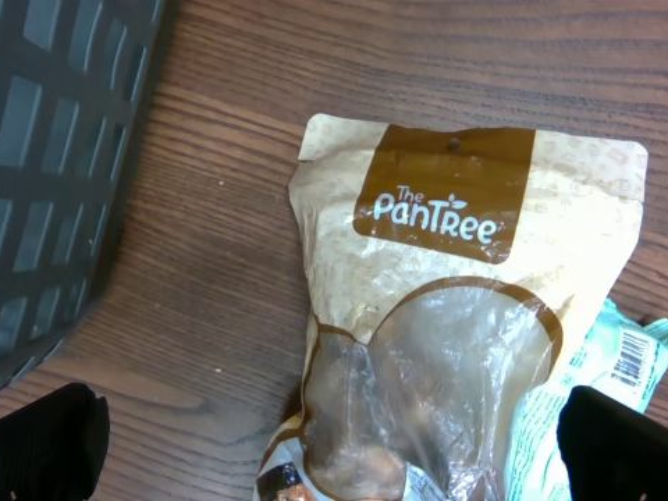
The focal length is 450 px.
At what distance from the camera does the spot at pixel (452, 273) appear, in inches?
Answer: 7.8
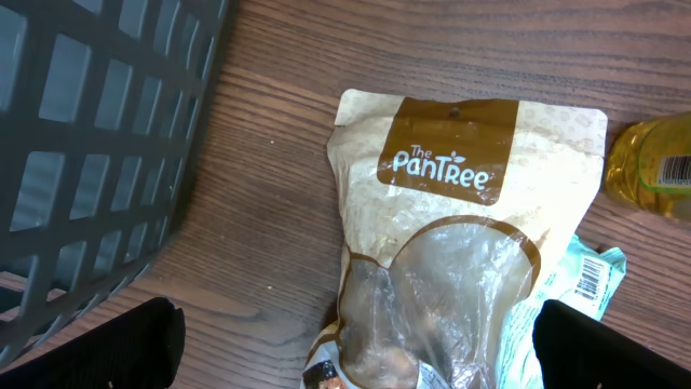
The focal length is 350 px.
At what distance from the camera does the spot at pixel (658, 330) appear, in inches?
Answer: 9.4
